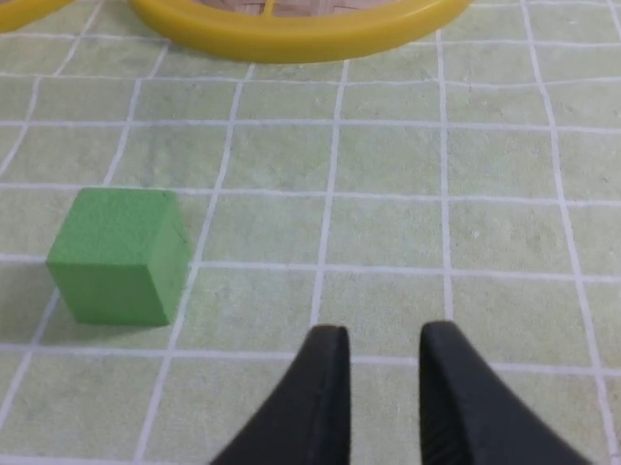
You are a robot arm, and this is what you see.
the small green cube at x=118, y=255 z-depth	236mm
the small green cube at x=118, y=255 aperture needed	52mm
